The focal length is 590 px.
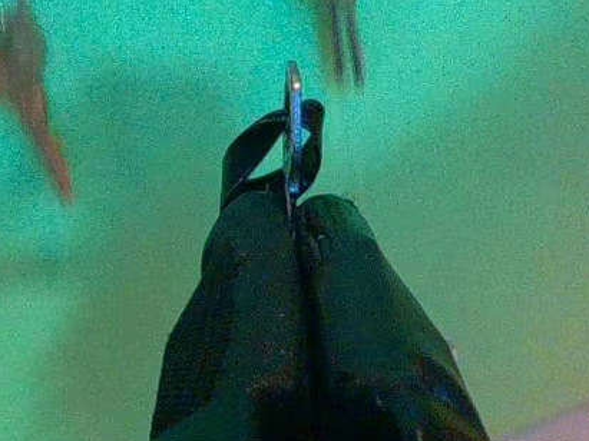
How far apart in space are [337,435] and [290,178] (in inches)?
1.64

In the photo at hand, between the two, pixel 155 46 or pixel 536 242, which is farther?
pixel 536 242

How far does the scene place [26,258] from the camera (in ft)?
0.56

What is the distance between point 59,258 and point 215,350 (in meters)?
0.12

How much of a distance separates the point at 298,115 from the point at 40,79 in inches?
3.19

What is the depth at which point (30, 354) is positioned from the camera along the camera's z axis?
0.19m

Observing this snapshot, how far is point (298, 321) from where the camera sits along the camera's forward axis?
2.72 inches

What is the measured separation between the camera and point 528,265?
0.839 ft

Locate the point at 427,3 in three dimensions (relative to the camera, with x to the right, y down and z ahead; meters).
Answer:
(0.039, -0.064, 0.172)

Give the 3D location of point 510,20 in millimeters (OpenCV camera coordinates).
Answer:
(68, -64, 187)

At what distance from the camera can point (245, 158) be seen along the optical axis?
0.10m

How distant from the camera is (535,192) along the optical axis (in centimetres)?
23.3

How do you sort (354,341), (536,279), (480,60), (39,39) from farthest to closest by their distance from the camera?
(536,279)
(480,60)
(39,39)
(354,341)

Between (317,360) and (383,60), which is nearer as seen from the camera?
(317,360)

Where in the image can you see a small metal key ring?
(293, 129)

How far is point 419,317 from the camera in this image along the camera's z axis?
0.235ft

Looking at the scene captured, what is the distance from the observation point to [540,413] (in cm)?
33.1
